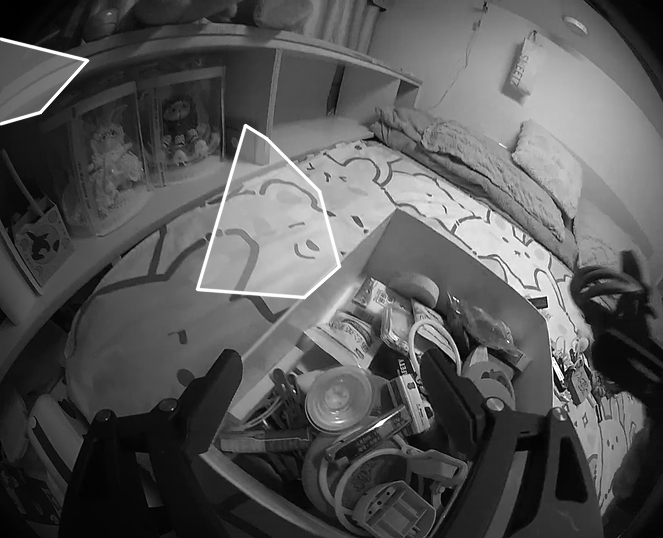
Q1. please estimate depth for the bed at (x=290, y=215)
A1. 15.7 inches from the camera.

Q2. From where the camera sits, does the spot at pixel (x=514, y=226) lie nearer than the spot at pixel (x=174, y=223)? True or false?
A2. False

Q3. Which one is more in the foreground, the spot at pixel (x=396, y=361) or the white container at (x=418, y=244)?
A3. the spot at pixel (x=396, y=361)

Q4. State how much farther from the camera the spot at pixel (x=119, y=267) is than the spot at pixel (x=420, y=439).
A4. Roughly 2.7 inches farther from the camera.

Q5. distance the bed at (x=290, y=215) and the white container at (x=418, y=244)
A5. They're about 8.2 inches apart.

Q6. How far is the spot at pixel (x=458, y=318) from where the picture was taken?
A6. Estimated at 10.4 inches.

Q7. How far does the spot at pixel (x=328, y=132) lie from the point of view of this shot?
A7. Around 28.0 inches.

